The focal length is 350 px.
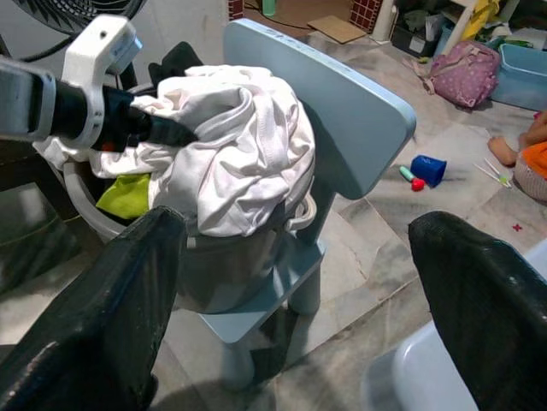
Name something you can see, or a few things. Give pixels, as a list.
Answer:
- basin [231, 265]

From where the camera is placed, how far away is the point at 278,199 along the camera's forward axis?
40.1 cm

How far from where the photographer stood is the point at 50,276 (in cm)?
100.2

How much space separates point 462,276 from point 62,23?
2.534 ft

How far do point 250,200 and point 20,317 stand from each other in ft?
2.99

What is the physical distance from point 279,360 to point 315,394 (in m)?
0.12

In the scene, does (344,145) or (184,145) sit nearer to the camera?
(184,145)

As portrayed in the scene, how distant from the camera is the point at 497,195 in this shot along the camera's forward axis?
1300mm

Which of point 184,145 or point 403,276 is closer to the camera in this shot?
point 184,145

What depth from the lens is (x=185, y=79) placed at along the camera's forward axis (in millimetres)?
505

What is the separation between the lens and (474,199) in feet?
4.21

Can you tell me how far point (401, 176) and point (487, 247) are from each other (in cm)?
133.1

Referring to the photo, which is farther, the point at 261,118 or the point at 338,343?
the point at 338,343

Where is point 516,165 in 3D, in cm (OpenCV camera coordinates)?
(93.1, -13.5, 132.6)

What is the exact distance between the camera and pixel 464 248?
7.6cm

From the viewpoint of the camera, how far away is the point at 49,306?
0.06m

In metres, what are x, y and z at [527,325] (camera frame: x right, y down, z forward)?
(0.044, 0.022, 0.060)

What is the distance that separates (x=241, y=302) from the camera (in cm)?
65.8
